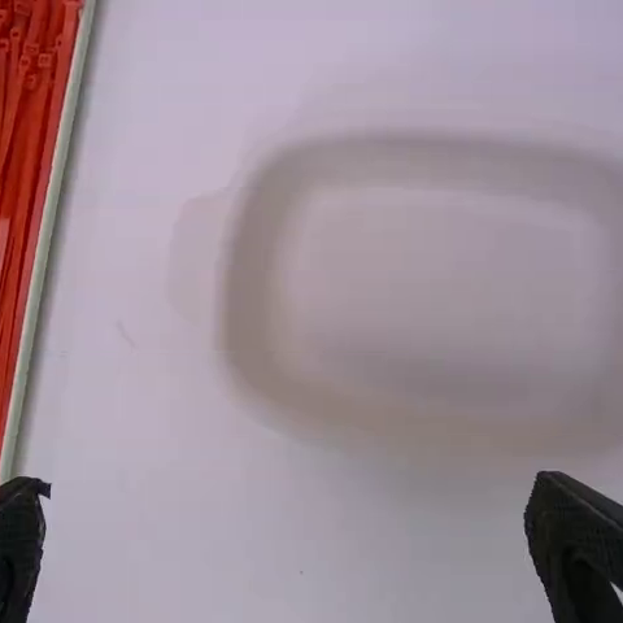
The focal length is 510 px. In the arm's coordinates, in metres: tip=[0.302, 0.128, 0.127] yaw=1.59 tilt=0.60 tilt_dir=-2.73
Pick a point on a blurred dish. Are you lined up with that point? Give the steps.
Blurred dish: pixel (448, 291)
Going straight down, the gripper lands at: (373, 418)
Gap right in the image ≈ 0.037 m
Gap up in the image ≈ 0.061 m
Image right, in the arm's axes = (cos(yaw), sin(yaw)) = (cos(1.59), sin(1.59)) = (-0.019, 1.000)
Image up, in the arm's axes = (-sin(yaw), cos(yaw)) = (-1.000, -0.019)
Move = gap right · image right + gap up · image up = 0.037 · (-0.019, 1.000) + 0.061 · (-1.000, -0.019) = (-0.062, 0.036) m
Goal = tip + move = (0.302, 0.128) + (-0.062, 0.036) = (0.240, 0.164) m
Distance to move = √((-0.062)² + 0.036²) = 0.072 m
Lined up (within 0.02 m)? 0.072 ≥ 0.02, so no
